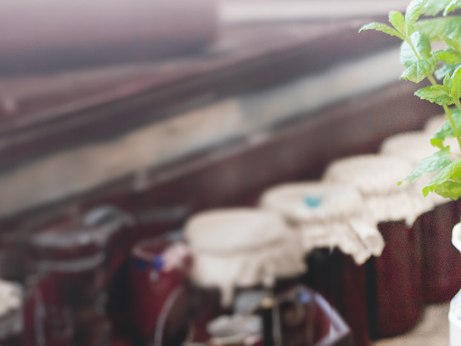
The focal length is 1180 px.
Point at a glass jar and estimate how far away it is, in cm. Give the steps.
Pixel: (396, 234)
Edges: (376, 154), (404, 330)
Span in the image = sqrt((404 - 376)^2 + (330 - 154)^2) = 178 px
Actual span ≈ 11.7 cm
Distance = focal length * actual span / span in the image = 1180 * 11.7 / 178 = 77.6 cm
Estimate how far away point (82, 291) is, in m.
0.717
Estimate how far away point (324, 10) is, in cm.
73.8
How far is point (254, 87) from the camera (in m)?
0.723
